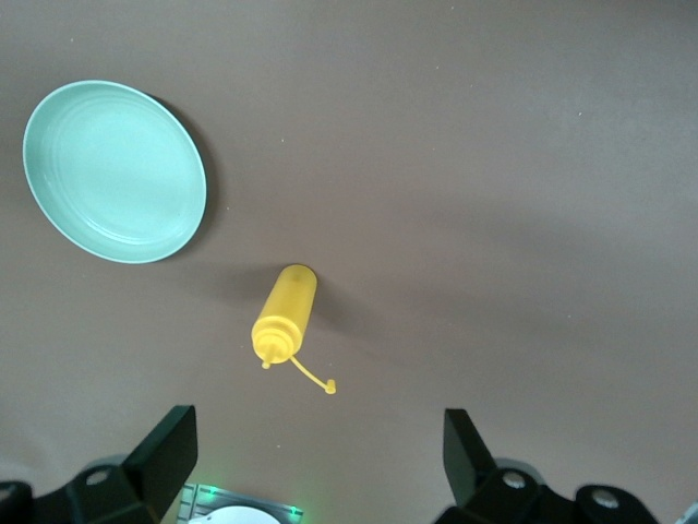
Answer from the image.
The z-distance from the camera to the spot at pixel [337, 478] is 65.6 cm.
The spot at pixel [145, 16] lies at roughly 41.9 cm from the camera.
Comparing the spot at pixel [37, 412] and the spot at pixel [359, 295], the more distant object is the spot at pixel [37, 412].
